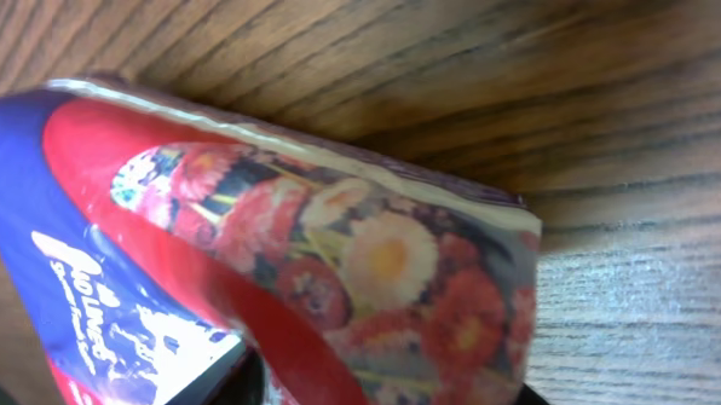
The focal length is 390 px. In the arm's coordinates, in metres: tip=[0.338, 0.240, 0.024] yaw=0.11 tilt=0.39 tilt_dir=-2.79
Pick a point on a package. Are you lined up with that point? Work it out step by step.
Package: pixel (199, 229)
Going straight down, the gripper lands at: (397, 280)
Error right in the image ≈ -0.030 m
Error up in the image ≈ 0.035 m
Image right, in the arm's axes = (cos(yaw), sin(yaw)) = (cos(0.11), sin(0.11)) = (0.994, 0.110)
Image up, in the arm's axes = (-sin(yaw), cos(yaw)) = (-0.110, 0.994)
Move = error right × image right + error up × image up = -0.030 × (0.994, 0.110) + 0.035 × (-0.110, 0.994) = (-0.034, 0.031) m
Goal = tip + move = (0.338, 0.240) + (-0.034, 0.031) = (0.304, 0.271) m
Distance to move = √((-0.034)² + 0.031²) = 0.046 m
Lined up (within 0.02 m)? 0.046 ≥ 0.02, so no
